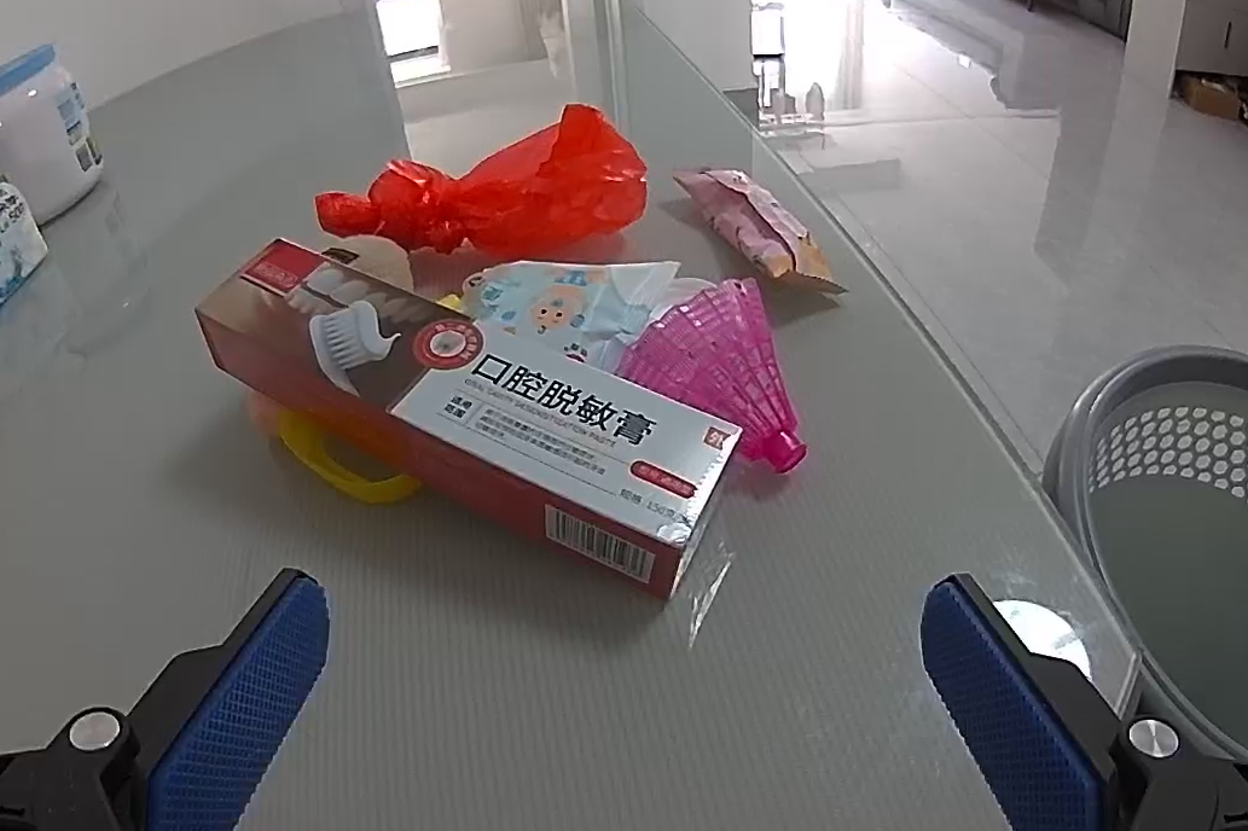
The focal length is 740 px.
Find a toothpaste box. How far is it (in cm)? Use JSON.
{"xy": [555, 447], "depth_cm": 23.0}
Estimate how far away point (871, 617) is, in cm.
22.4
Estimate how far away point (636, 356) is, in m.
0.275
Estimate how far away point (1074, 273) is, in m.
1.615
